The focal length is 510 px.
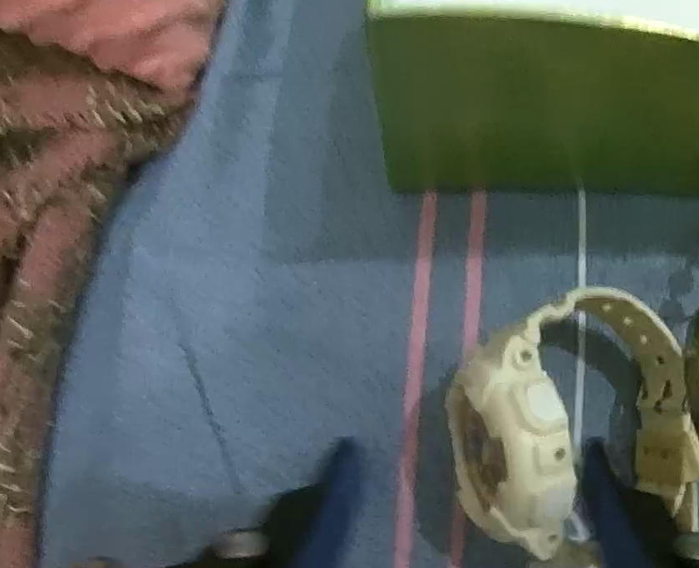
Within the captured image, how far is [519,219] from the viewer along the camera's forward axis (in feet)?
0.463

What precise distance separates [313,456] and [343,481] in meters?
0.028

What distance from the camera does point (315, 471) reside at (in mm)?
130

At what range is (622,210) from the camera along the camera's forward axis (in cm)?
13.8

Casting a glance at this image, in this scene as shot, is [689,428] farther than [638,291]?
No

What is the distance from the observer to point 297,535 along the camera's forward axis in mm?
81

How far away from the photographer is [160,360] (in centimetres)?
14.5

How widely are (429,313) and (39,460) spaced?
0.443 ft

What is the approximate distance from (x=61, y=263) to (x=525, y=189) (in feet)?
0.469

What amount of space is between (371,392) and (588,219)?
0.263ft

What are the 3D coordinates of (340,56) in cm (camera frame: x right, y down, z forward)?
(-0.6, -7.8, 16.6)

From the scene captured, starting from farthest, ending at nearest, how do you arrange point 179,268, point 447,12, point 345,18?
point 345,18 → point 179,268 → point 447,12

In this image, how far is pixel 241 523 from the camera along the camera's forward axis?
0.129 metres

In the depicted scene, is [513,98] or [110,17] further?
[110,17]

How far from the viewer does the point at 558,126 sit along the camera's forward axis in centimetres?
10.9

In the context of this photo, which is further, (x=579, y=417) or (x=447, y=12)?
(x=579, y=417)

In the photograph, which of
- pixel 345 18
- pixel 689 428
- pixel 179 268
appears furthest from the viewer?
pixel 345 18

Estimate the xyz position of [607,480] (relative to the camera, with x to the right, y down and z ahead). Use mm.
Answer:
(50, 39, 87)

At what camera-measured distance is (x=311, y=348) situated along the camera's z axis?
13.9 cm

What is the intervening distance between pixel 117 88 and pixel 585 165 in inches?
5.86

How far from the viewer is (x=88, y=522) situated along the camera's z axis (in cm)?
13.5

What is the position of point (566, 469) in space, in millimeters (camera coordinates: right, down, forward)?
(40, 35, 86)
